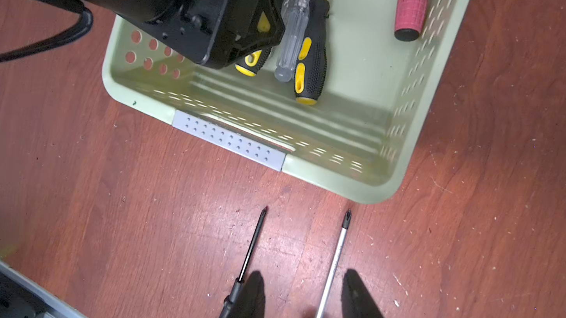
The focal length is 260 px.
Down or up in the image: which way moves the gripper away from the black-and-yellow screwdriver at (251, 63)?
down
Right or left — which way should the gripper go to back away from the black-and-yellow screwdriver at (251, 63)?
right
